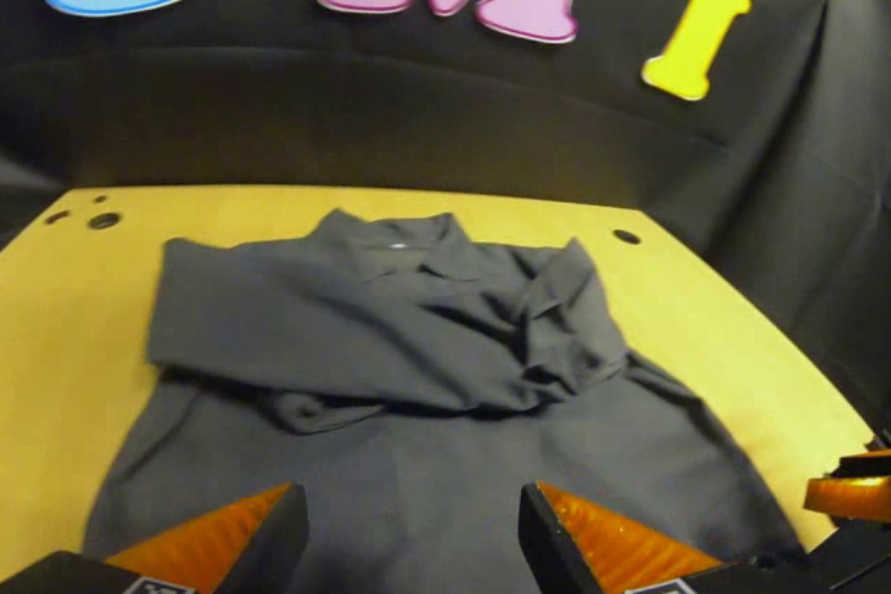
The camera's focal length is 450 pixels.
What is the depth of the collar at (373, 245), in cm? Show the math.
Real size ≈ 20.1 cm
Opposite edges: (318, 243), (476, 249)
Size in pixels = sqrt((476 - 318)^2 + (249 - 243)^2) = 158 px
Distance from the camera = focal length * real size / size in pixels = 450 * 20.1 / 158 = 57.2 cm
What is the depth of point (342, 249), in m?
0.53
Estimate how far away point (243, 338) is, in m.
0.31
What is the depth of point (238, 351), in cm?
30.4
